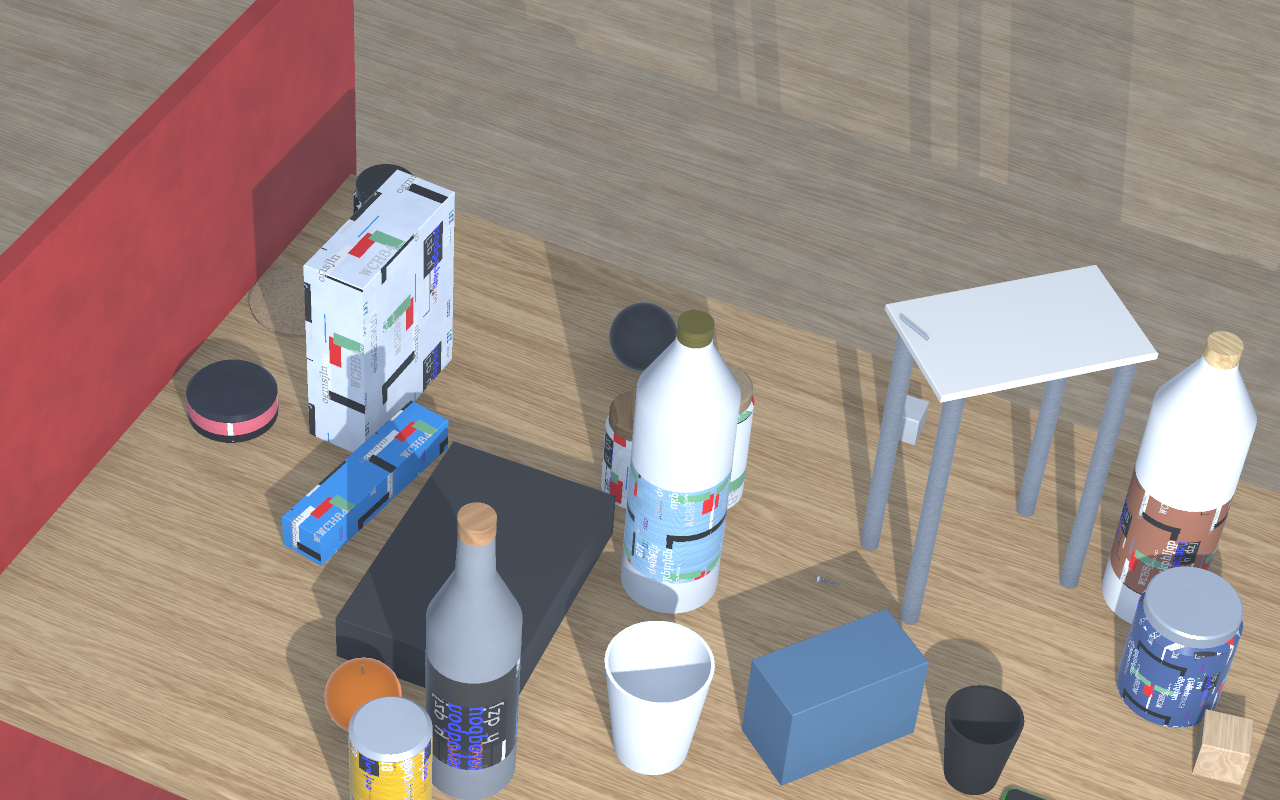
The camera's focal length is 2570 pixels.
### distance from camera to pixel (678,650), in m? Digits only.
2.15

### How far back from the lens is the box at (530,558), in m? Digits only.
2.26

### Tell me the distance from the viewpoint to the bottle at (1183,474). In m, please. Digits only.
2.18

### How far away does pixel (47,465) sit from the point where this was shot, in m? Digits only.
2.29

